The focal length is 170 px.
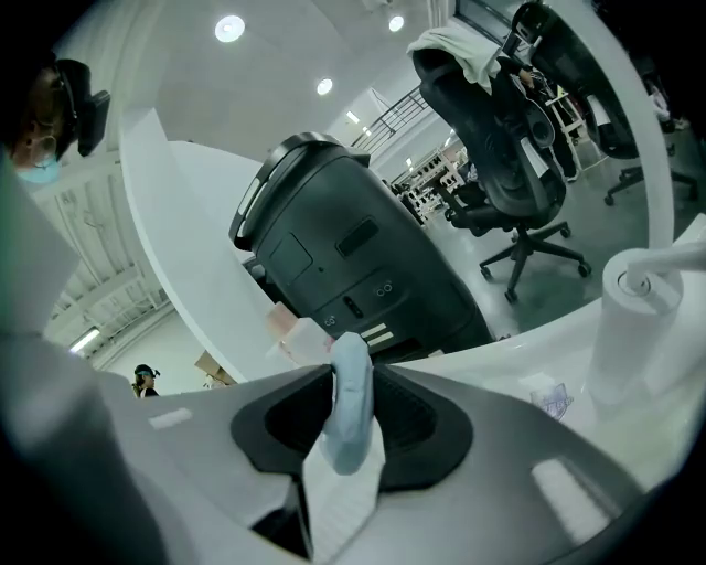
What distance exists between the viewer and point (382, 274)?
44.7cm

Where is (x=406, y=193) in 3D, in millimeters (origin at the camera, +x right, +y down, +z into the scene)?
(1785, -2887, 5001)

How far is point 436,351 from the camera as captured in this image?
48.6cm

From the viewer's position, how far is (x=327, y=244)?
45.5 centimetres

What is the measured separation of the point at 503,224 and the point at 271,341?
100.4 cm

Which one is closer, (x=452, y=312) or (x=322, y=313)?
(x=452, y=312)

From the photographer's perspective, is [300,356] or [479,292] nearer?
[300,356]

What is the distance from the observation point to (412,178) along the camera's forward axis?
4790 mm

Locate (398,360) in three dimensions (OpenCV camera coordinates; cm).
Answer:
(15.9, 27.4, 53.0)

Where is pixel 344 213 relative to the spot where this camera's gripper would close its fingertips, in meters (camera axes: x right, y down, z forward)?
(-0.013, -0.229, 0.310)

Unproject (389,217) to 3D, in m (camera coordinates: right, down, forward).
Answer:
(0.097, -0.164, 0.413)

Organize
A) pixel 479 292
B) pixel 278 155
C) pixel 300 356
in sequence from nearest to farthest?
pixel 300 356, pixel 278 155, pixel 479 292

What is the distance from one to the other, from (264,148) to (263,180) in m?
5.817

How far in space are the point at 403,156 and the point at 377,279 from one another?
5921 millimetres

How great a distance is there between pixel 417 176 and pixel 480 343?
5.846 metres

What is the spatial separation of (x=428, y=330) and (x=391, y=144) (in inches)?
238.11

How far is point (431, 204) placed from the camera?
4.824m

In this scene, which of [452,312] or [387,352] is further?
[387,352]

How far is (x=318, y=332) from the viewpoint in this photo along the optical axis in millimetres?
180

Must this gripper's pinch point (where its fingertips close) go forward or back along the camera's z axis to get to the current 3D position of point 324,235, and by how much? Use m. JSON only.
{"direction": "forward", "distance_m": 0.342}

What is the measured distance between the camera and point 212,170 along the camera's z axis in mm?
1469

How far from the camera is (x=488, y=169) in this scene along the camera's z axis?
454 mm

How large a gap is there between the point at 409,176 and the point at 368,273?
5768 mm

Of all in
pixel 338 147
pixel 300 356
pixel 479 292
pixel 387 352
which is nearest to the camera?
pixel 300 356

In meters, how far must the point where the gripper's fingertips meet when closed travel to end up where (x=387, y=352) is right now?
0.489

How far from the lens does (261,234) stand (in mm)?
520

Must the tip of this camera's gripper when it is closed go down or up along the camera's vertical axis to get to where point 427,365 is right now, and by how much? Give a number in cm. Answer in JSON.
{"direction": "down", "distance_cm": 6.3}
